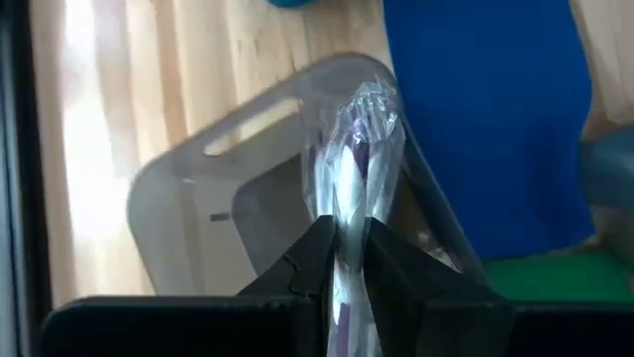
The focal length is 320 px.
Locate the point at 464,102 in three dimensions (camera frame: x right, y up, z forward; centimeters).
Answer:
(8.7, 4.7, 19.1)

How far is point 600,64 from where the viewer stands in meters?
0.179

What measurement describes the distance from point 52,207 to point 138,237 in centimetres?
18.4

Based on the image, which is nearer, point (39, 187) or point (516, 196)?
point (516, 196)

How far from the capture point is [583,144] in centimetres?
17.6

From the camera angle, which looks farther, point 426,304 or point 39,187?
point 39,187

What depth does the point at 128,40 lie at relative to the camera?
255mm

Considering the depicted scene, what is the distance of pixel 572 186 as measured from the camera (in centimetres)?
17.3

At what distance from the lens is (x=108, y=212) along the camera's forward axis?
25.1cm

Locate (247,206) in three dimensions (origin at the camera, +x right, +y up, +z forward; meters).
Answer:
(-0.050, -0.017, 0.221)

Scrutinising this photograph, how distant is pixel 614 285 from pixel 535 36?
14.4 centimetres

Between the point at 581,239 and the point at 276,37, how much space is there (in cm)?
22.5

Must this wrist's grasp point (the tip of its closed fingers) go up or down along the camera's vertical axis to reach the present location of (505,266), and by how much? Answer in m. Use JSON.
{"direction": "down", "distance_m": 0.030}

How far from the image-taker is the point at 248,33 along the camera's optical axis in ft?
0.759

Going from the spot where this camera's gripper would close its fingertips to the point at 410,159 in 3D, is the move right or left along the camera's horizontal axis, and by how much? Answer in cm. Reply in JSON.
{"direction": "right", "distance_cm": 4.6}

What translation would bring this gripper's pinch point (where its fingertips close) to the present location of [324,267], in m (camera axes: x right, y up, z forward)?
(-0.009, 0.000, -0.038)

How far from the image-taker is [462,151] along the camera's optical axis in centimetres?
19.0

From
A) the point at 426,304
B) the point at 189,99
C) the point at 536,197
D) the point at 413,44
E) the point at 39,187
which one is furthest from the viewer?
the point at 39,187

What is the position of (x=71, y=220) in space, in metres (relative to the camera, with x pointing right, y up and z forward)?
(-0.202, -0.032, 0.259)

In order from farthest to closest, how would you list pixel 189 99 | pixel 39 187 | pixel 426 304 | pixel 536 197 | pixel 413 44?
pixel 39 187, pixel 189 99, pixel 413 44, pixel 536 197, pixel 426 304

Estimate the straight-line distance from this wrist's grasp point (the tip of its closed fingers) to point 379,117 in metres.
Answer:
0.045

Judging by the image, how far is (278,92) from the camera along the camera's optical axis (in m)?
0.144

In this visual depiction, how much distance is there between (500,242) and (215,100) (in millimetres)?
210

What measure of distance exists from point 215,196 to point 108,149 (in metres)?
0.116

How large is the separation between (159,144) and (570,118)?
0.886ft

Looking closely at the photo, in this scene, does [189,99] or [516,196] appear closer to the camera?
[516,196]

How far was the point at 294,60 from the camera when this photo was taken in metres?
0.222
